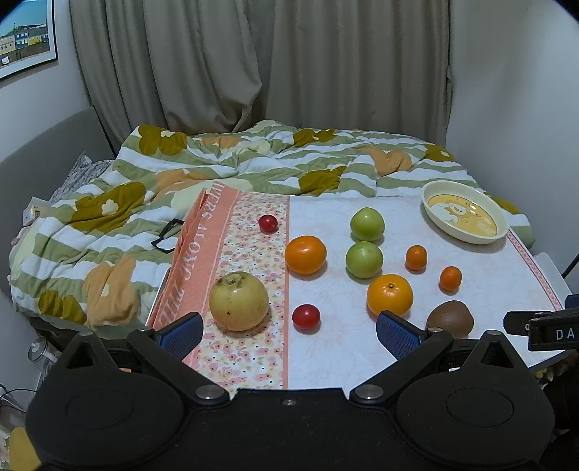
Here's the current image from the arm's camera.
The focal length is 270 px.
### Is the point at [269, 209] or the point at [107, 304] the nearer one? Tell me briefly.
The point at [269, 209].

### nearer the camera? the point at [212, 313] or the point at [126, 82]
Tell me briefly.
That's the point at [212, 313].

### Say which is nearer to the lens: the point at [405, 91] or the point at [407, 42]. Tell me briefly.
The point at [407, 42] is closer to the camera.

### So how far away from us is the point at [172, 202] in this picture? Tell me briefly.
83.7 centimeters from the camera.

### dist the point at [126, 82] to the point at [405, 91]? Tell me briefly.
~164.2 centimeters

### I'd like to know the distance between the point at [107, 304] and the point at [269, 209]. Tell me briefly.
Close to 52.3 centimeters.

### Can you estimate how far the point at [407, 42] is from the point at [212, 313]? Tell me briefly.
About 164.0 centimeters, straight-line.

